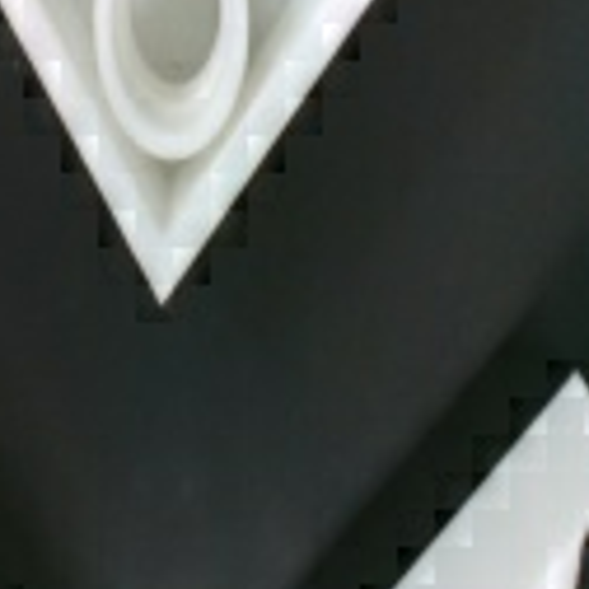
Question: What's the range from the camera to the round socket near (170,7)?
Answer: approximately 19.2 centimeters

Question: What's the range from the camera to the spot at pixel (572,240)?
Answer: approximately 22.0 centimeters

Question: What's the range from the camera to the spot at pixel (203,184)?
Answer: approximately 18.8 centimeters

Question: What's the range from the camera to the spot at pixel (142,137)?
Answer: approximately 18.5 centimeters

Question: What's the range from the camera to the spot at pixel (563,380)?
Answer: approximately 22.9 centimeters

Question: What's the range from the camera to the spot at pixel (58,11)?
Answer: approximately 17.7 centimeters

